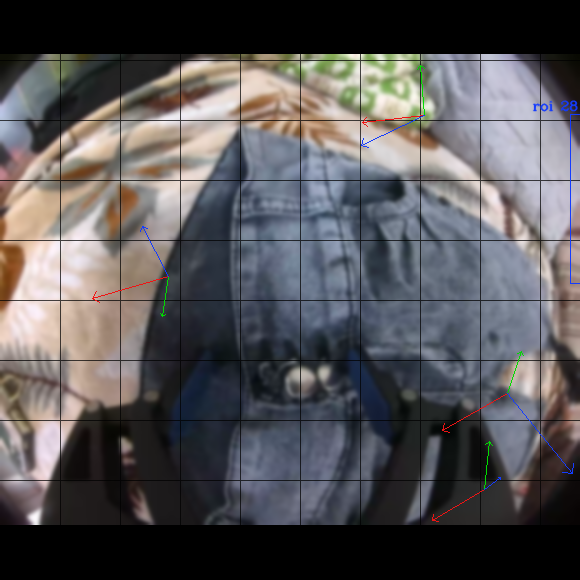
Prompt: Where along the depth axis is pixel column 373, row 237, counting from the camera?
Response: about 0.132 metres

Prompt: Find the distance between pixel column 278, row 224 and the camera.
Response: about 0.124 metres

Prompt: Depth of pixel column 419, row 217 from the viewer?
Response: about 0.141 metres

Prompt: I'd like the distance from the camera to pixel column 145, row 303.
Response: about 0.114 metres

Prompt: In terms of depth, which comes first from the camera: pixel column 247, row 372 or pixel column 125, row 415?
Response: pixel column 125, row 415

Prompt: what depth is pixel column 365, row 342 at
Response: about 0.111 metres

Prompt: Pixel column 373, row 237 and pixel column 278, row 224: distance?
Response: about 0.061 metres

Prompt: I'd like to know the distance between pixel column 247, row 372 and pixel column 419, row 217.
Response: about 0.162 metres

